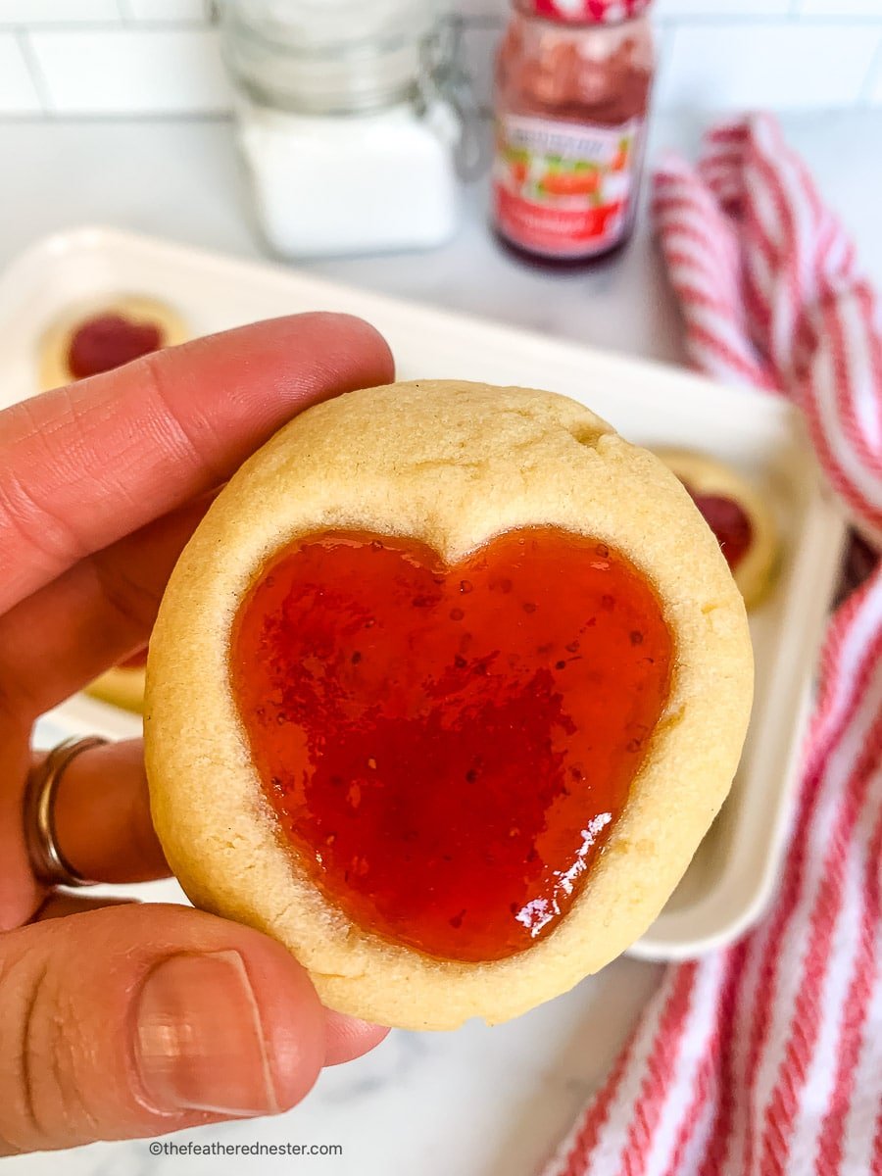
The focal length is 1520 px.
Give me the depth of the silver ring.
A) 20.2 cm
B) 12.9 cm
A)
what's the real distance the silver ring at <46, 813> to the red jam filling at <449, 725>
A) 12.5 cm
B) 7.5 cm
B)
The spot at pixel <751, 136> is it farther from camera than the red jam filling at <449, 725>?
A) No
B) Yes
B)
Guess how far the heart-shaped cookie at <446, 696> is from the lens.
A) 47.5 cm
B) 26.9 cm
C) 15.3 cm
C)
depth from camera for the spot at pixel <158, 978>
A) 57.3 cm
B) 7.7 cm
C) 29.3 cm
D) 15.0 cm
D)
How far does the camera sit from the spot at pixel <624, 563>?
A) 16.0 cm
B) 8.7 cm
A)
